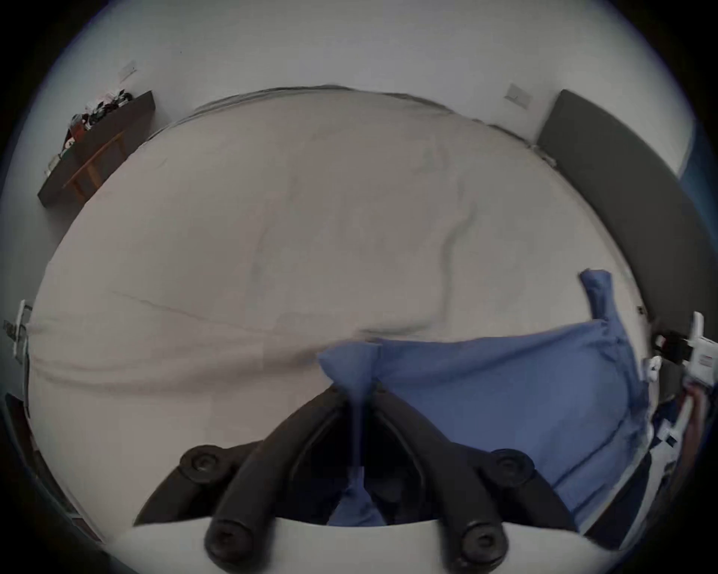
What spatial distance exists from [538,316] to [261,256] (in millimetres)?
309

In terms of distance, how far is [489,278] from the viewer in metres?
0.206

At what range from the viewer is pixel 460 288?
7.63 inches

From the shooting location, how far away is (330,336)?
15.4cm

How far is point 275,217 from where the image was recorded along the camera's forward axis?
210 mm

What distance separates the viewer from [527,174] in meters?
0.440

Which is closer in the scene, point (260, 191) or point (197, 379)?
point (197, 379)

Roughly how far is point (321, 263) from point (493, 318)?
6.82 inches

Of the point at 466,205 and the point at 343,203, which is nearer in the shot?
the point at 343,203

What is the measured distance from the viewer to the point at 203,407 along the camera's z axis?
0.112m

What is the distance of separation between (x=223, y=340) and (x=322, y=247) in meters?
0.120

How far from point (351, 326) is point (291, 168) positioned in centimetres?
24.6

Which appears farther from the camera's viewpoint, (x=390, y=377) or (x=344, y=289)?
(x=344, y=289)

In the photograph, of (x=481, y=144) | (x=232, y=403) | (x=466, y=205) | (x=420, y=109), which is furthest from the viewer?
(x=420, y=109)

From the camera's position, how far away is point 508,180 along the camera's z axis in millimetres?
367

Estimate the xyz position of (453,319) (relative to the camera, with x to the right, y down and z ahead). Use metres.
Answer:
(0.083, 0.028, 0.176)

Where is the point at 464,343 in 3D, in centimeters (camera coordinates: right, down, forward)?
(9.0, 4.8, 16.5)

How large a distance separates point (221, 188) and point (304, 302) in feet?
0.721

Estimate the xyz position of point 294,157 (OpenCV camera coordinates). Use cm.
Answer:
(-10.2, -20.7, 28.6)

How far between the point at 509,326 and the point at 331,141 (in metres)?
0.402

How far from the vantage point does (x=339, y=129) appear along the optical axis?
37.0cm

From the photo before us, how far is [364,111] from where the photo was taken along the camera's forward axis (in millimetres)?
470

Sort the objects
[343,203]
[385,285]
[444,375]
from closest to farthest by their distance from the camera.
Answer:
[444,375], [385,285], [343,203]
